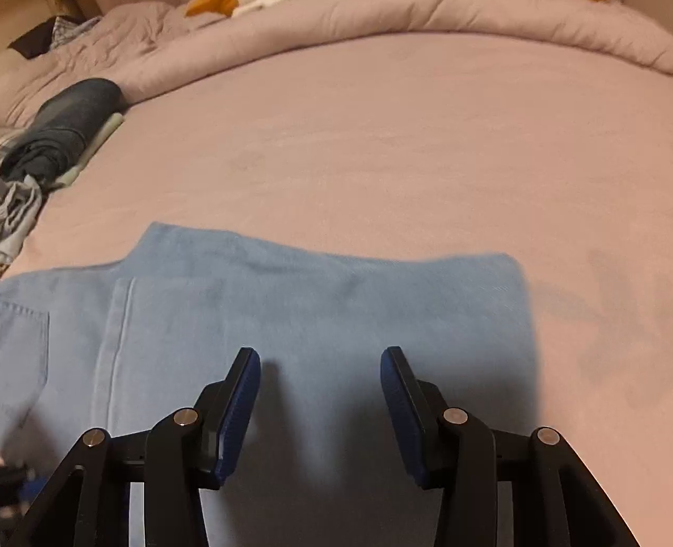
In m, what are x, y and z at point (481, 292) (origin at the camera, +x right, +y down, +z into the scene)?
(0.071, 0.009, 0.147)

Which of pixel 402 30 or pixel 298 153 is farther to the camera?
pixel 402 30

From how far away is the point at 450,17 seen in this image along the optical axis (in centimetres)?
32.3

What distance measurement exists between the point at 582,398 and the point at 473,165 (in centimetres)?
16.0

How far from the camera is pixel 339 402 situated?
0.132m

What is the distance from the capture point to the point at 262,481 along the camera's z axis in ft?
0.388

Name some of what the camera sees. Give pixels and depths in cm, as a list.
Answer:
- rolled duvet (429, 11): 32.7 cm
- pink bed sheet (429, 148): 21.8 cm
- jeans (324, 301): 16.0 cm

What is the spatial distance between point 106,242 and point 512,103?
39.6 centimetres

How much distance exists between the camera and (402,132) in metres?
0.235

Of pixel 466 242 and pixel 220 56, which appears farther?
pixel 220 56

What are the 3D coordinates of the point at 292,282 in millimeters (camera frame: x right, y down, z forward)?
(-23, 5, 169)

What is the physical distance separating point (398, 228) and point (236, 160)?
0.164 m

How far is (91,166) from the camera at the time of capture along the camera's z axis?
378mm

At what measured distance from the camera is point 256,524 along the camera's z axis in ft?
0.353

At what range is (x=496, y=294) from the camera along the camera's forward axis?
0.474 feet

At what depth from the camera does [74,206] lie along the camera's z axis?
1.050ft

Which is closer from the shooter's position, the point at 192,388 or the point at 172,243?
the point at 192,388

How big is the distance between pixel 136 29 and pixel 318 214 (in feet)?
3.574
